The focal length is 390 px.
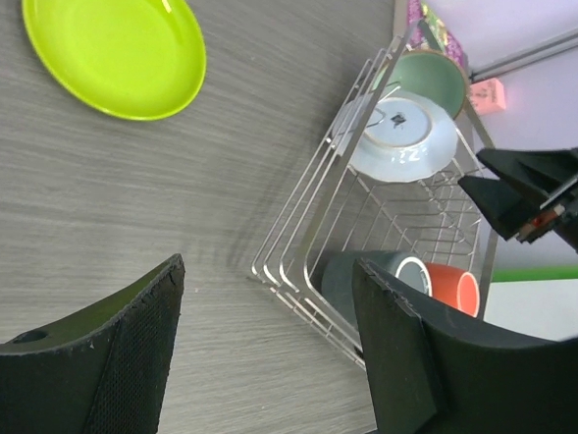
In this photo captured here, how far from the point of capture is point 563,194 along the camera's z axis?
0.362 metres

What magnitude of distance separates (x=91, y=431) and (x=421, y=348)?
68 millimetres

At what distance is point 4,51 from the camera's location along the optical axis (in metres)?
0.275

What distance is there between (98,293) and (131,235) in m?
0.053

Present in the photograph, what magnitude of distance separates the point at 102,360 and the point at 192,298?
0.286 meters

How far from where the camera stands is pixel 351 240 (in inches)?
20.22

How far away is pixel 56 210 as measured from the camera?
286mm

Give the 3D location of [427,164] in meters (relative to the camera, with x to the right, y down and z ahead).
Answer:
(0.156, -0.059, 0.437)

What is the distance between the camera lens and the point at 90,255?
0.298m

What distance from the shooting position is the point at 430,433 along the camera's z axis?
0.263 ft

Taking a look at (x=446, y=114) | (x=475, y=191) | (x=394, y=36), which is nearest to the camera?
(x=475, y=191)

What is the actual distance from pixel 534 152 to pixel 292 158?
0.819ft

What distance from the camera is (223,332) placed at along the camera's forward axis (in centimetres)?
36.8

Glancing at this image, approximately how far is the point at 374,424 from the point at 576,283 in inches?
17.96

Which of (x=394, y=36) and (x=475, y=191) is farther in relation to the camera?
(x=394, y=36)

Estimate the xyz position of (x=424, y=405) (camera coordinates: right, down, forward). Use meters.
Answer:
(0.028, 0.040, 0.081)

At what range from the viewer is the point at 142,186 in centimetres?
33.3

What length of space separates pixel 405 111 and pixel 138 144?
1.005 feet

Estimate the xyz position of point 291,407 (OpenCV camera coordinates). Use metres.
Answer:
(0.003, 0.205, 0.412)

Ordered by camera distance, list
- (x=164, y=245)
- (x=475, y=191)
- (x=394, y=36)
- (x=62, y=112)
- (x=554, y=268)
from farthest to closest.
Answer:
(x=554, y=268) > (x=394, y=36) > (x=475, y=191) > (x=164, y=245) > (x=62, y=112)

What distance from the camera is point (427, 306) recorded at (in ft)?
0.308

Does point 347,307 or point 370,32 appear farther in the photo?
point 370,32

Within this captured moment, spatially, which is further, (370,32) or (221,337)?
(370,32)
